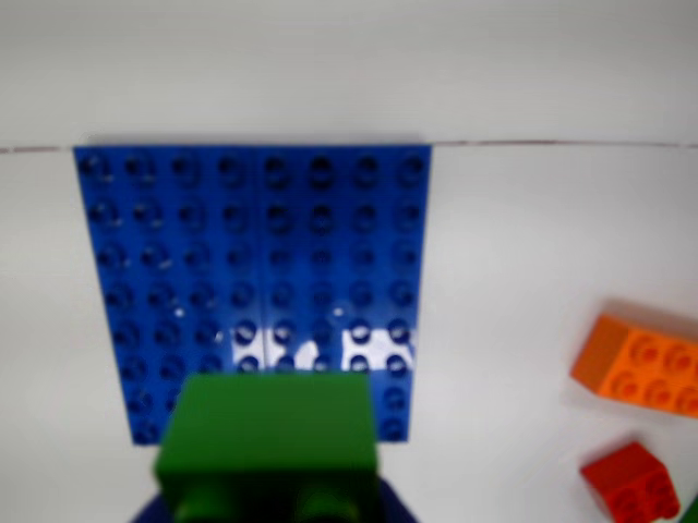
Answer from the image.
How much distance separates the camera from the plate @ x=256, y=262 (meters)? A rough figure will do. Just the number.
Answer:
0.33
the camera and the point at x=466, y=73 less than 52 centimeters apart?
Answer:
Yes
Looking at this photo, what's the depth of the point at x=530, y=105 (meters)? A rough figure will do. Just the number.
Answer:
0.33
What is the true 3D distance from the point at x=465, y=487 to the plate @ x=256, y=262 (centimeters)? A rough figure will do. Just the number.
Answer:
13
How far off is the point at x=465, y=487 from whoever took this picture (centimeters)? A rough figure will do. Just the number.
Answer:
38
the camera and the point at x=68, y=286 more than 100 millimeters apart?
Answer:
Yes
